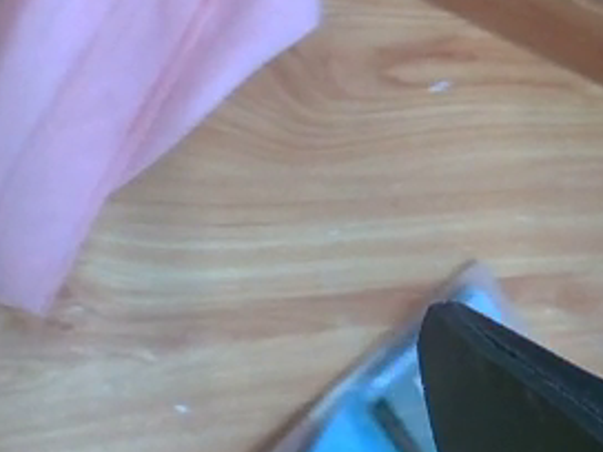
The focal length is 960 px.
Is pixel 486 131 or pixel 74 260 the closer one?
pixel 74 260

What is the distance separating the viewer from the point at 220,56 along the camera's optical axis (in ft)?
1.057

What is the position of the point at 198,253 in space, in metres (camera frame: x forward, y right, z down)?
(0.337, -0.037, 0.010)

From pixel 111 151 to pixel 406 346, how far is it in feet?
0.444

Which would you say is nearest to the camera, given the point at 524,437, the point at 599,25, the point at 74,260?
the point at 524,437

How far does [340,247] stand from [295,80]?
0.065 meters

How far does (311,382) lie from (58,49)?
0.150 meters

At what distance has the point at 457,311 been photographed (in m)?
0.145

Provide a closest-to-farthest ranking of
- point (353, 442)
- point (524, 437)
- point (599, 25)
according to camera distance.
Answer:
point (524, 437)
point (353, 442)
point (599, 25)

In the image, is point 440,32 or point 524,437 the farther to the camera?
point 440,32

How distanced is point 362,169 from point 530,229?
0.086 metres

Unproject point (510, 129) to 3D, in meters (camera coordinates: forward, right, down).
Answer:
(0.418, 0.085, -0.041)

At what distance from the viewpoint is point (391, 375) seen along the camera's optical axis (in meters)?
0.358

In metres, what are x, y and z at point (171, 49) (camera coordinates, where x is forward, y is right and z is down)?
(0.322, -0.045, -0.060)

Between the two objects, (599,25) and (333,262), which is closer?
(333,262)

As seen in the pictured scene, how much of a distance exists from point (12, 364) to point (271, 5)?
0.147 metres

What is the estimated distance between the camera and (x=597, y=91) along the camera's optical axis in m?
0.446

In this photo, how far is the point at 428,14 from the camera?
0.400 meters

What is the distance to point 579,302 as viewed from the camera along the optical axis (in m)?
0.430

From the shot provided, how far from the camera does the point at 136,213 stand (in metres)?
0.325

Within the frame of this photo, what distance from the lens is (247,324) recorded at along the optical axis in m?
0.345

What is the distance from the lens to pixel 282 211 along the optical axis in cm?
35.6

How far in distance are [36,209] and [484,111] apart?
7.91 inches
